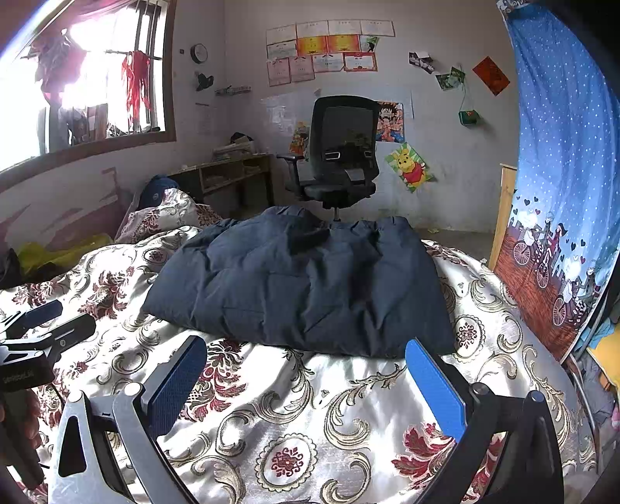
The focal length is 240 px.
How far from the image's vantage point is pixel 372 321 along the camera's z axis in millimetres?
306

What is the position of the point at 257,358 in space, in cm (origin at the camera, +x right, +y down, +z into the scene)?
(-7.4, 13.8, 34.8)

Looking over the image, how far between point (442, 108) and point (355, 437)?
2236mm

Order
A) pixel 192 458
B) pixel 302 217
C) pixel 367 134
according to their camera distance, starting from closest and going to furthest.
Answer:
pixel 192 458 < pixel 302 217 < pixel 367 134

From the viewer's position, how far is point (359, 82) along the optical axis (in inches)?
58.30

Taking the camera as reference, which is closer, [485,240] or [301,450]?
[301,450]

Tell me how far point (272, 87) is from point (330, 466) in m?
2.327

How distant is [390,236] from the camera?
16.80 inches

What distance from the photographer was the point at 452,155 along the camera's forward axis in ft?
5.194

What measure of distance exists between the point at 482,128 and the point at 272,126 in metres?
1.895

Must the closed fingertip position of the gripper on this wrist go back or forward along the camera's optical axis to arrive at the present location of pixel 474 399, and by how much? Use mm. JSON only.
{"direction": "back", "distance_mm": 73}

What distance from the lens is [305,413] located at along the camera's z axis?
26.0cm

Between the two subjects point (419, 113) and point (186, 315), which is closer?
point (186, 315)

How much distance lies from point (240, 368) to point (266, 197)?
1989 millimetres

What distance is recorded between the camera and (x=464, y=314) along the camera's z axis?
31.6 centimetres

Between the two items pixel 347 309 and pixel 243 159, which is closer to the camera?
pixel 347 309

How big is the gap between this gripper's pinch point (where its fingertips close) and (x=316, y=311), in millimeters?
189

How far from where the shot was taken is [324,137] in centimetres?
105.2

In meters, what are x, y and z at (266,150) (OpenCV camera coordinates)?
(-0.351, -1.071, 1.933)

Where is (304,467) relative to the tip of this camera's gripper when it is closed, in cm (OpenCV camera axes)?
(-0.3, 18.0, 6.5)

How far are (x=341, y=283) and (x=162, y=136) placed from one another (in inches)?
58.33

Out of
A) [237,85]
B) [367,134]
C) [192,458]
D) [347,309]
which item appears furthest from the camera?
[237,85]

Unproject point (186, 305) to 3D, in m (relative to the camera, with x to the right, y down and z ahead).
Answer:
(-0.197, 0.059, 0.355)

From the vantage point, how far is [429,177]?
1.737m

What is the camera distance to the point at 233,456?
7.71 inches

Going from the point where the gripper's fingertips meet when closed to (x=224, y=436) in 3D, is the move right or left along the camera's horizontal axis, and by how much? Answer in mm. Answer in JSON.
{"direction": "left", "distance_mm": 96}

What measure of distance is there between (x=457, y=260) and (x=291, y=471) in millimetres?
525
